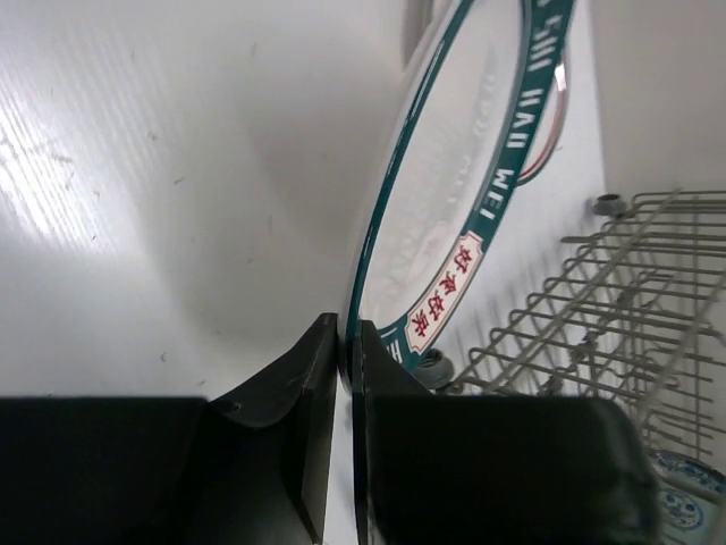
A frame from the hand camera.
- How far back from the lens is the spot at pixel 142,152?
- 212 millimeters
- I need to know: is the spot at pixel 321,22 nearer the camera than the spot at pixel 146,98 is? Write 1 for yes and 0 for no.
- 0
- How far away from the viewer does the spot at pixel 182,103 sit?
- 221 millimeters
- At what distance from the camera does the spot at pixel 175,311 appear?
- 229 millimeters
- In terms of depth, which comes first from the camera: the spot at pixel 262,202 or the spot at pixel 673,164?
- the spot at pixel 262,202
